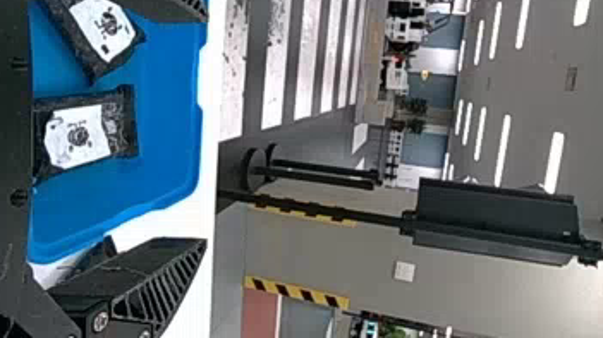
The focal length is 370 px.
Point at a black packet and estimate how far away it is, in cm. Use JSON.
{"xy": [85, 122], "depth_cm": 36.6}
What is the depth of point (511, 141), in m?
5.936
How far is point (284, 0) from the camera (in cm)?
286.5
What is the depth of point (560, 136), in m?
4.060
